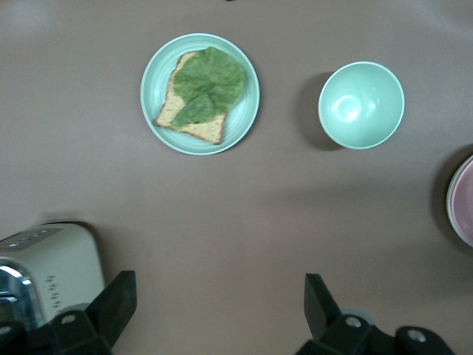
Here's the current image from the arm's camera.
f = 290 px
State the lateral offset of the blue plate located at <242, 115> with respect to the gripper tips. Use cm.
=> 1.5 to the right
For the hand to aim right at the blue plate located at <242, 115>, up or down according to its camera?
=> up
From the camera, how far is the blue plate located at <242, 115>, in cm? Leave out the unit.
=> 49.4
